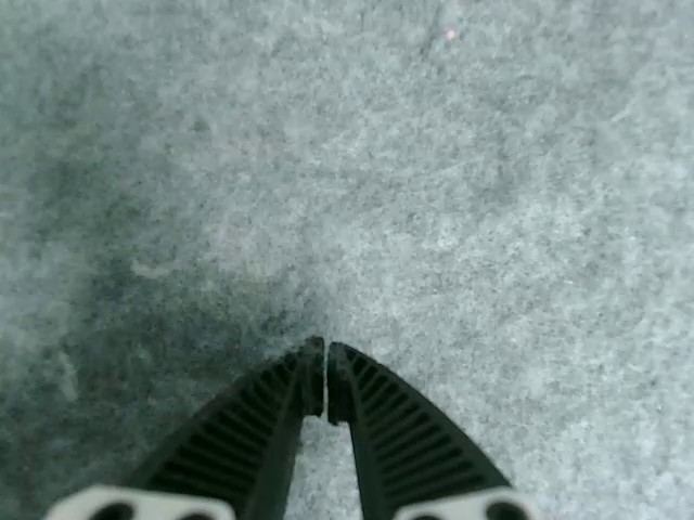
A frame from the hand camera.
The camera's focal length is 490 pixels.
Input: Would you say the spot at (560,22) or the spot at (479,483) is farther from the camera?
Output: spot at (560,22)
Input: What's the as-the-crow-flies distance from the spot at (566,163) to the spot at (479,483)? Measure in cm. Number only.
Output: 9.8
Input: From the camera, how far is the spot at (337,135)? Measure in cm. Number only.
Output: 14.3
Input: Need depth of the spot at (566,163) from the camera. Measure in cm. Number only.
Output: 14.2
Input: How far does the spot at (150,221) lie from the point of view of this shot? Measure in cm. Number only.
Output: 13.9
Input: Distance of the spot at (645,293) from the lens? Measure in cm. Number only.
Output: 13.7
